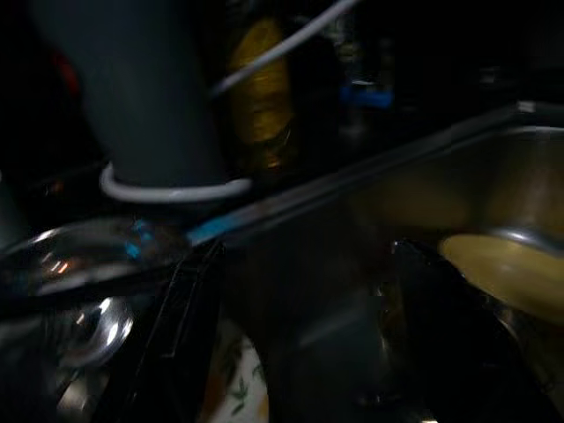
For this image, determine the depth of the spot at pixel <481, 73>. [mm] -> I'd say 543 mm.
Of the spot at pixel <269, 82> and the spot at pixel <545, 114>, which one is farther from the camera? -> Farther: the spot at pixel <545, 114>
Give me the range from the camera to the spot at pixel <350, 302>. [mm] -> Depth: 480 mm.
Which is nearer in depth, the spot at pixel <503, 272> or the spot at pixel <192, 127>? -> The spot at pixel <192, 127> is closer to the camera.
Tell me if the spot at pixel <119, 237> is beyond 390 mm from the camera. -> No
